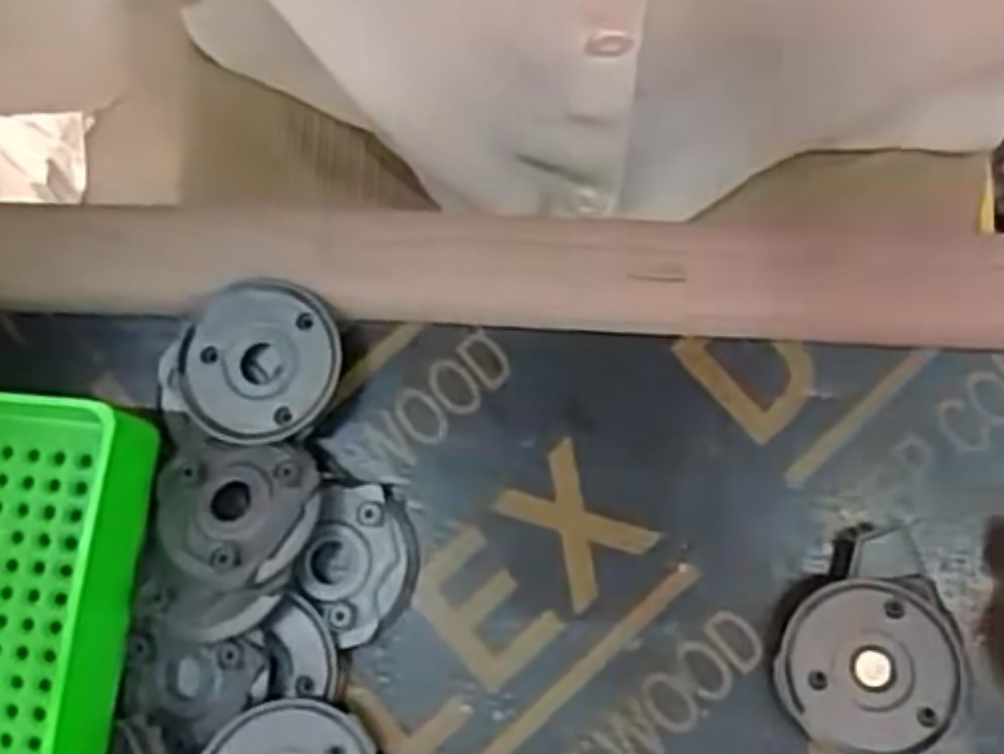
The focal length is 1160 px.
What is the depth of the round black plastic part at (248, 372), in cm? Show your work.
Edges: (175, 362), (342, 362)
Real span ~ 4.3 cm
Span in the image = 342 - 175 = 167 px
Distance from the camera = focal length * real span / span in the image = 1160 * 4.3 / 167 = 29.9 cm
